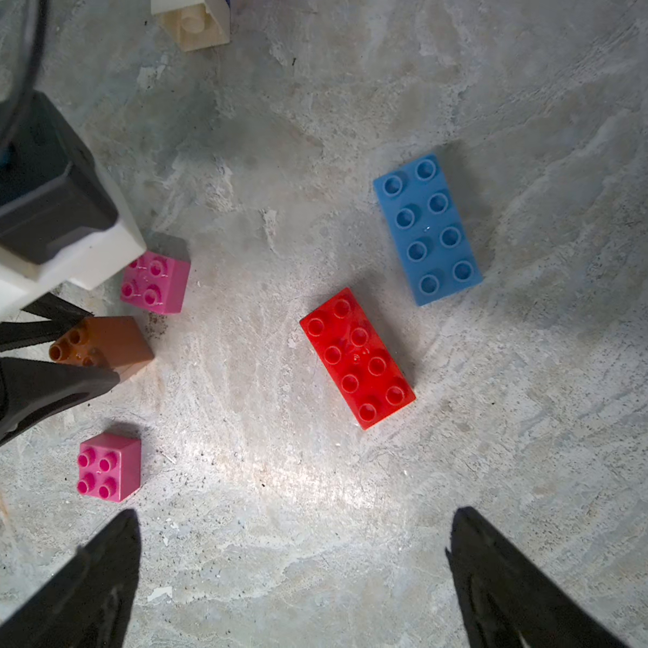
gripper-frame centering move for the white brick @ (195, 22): 5.4 cm to the left / 13.4 cm up.
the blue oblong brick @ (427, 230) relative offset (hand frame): 6.3 cm to the right / 4.6 cm up / 11.0 cm forward.
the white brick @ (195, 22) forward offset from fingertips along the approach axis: 17.9 cm.
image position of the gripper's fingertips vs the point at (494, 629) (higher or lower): Higher.
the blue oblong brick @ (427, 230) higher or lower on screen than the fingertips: Higher.
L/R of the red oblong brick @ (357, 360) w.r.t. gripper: Right.
